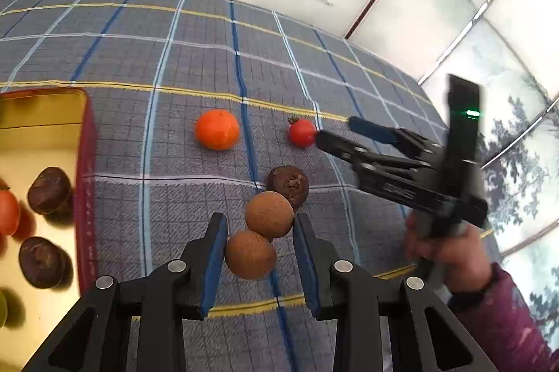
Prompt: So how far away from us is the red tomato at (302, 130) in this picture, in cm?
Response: 26.4 cm or so.

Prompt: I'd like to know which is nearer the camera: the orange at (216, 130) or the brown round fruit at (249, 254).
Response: I'd say the brown round fruit.

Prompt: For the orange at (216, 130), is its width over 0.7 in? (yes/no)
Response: Yes.

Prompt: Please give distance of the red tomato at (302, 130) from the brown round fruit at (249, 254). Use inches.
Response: Roughly 7.2 in.

